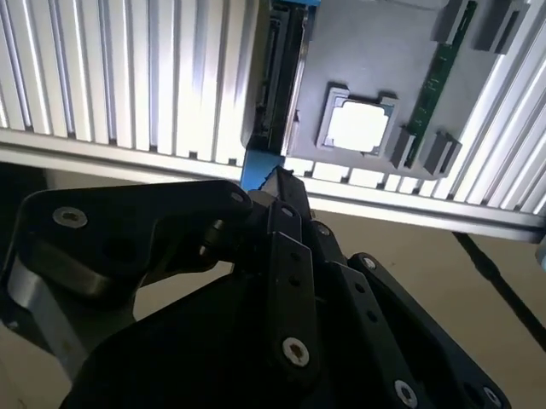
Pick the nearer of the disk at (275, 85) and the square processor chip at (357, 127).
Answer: The disk.
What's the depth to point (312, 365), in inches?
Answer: Somewhere near 2.5 in.
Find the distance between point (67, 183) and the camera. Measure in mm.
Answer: Depth: 372 mm.
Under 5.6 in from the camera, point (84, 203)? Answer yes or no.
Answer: yes
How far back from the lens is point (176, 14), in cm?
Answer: 27.7 cm, roughly.
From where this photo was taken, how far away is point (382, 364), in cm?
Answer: It's about 7.0 cm away.
